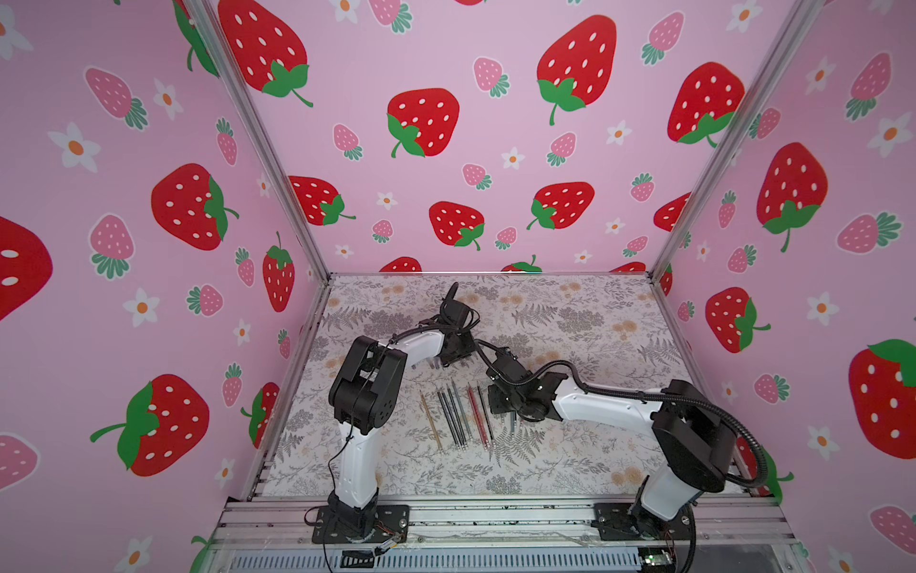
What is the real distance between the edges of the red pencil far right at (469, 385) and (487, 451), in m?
0.176
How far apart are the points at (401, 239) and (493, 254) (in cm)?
31.7
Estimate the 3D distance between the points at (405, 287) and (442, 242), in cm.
20.0
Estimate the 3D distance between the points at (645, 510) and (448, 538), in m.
0.402
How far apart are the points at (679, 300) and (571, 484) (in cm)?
69.7
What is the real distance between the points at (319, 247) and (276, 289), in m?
0.258
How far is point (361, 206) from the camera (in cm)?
107.5
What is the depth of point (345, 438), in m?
0.571
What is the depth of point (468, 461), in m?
0.840
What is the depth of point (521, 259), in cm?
124.2
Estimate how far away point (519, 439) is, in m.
0.875
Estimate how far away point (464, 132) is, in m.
0.902
